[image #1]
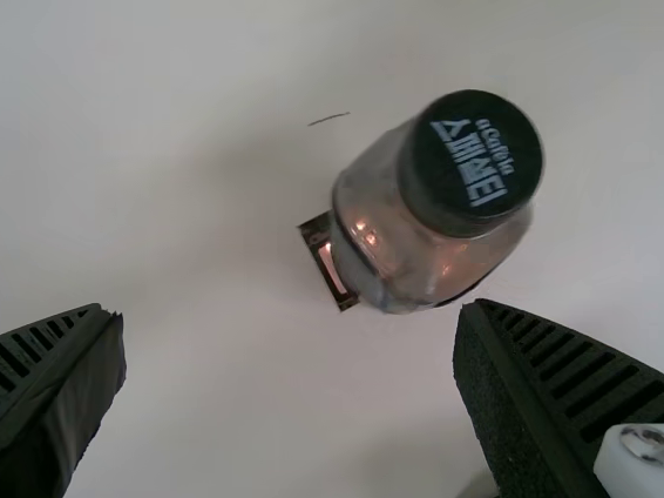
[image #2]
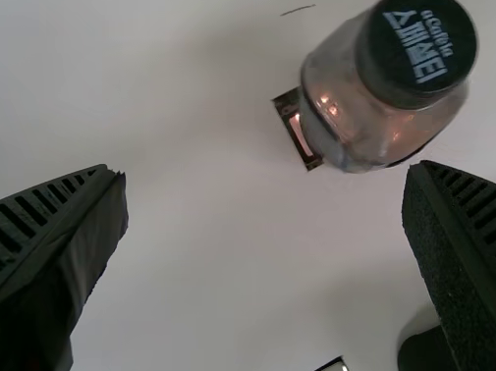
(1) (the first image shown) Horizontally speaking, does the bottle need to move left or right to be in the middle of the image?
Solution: Left
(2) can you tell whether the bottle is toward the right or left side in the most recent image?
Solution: Right
